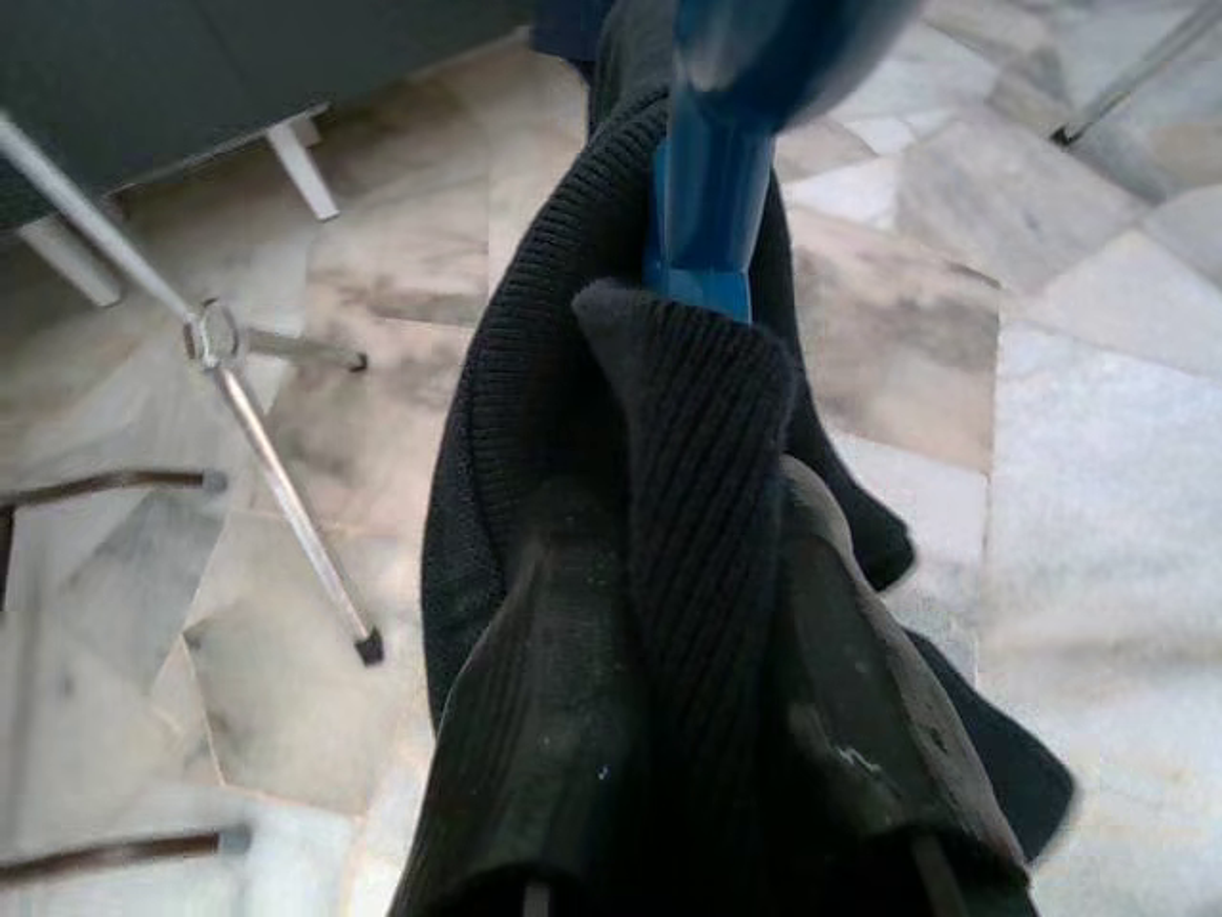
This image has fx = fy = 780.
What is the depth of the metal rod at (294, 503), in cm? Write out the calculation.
Real size ≈ 33.6 cm
Opposite edges: (221, 366), (379, 660)
Size in pixels = √((379 - 221)² + (660 - 366)²) = 334 px
Distance from the camera = focal length × real size / size in pixels = 780 × 33.6 / 334 = 78.5 cm
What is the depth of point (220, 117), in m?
1.002
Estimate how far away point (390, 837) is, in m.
0.723
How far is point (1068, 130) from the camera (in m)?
1.026
